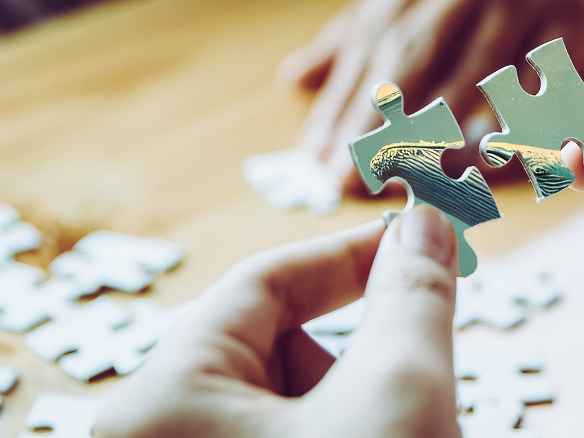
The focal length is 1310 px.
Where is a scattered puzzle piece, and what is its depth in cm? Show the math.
Pixel: (423, 165)
Edges: (371, 94), (476, 265)
Size in the image = sqrt((476 - 371)^2 + (265 - 94)^2) = 201 px
True size ≈ 3.8 cm
Distance = focal length * true size / size in the image = 1310 * 3.8 / 201 = 24.8 cm
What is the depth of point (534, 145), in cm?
25.0
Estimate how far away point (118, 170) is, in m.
0.371
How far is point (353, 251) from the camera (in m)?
0.244
